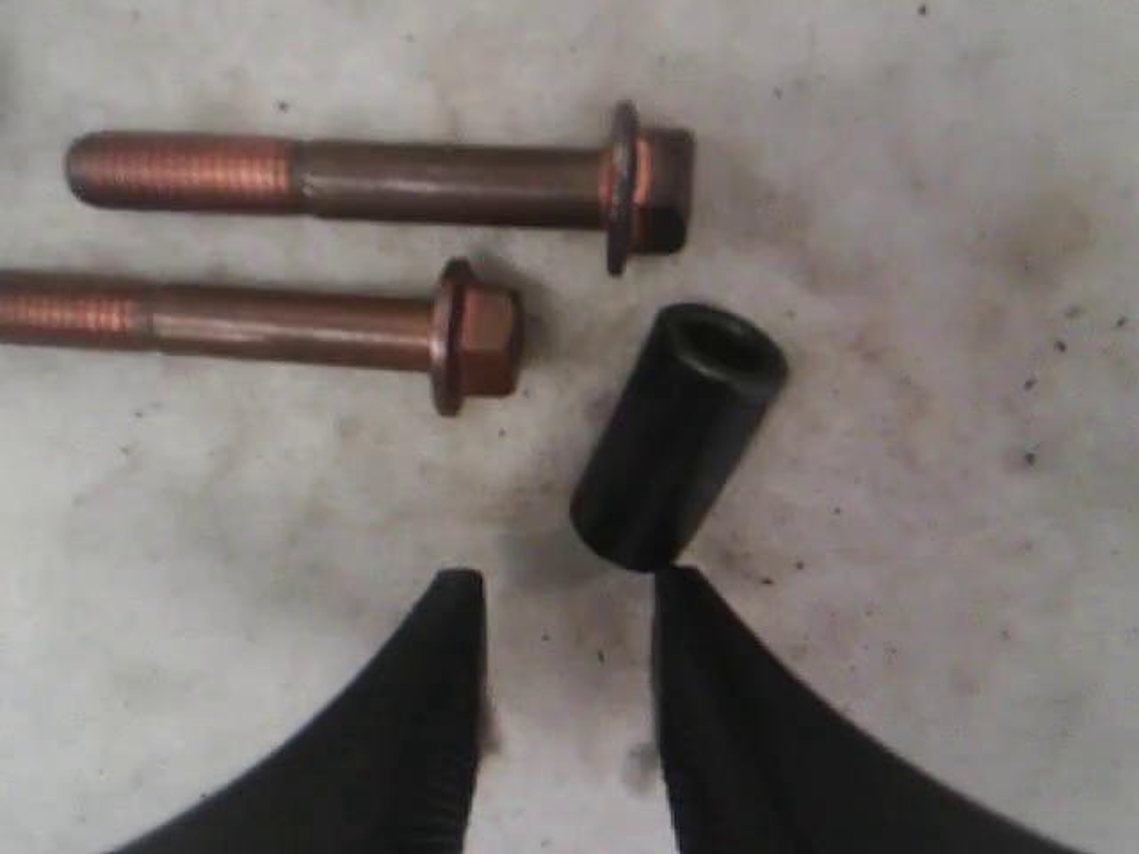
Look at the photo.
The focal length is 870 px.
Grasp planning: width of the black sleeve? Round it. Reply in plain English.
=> Best guess: 2 cm.
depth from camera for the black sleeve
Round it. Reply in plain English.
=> Its depth is about 12 cm.
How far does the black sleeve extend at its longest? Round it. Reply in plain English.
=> I'd say 4 cm.
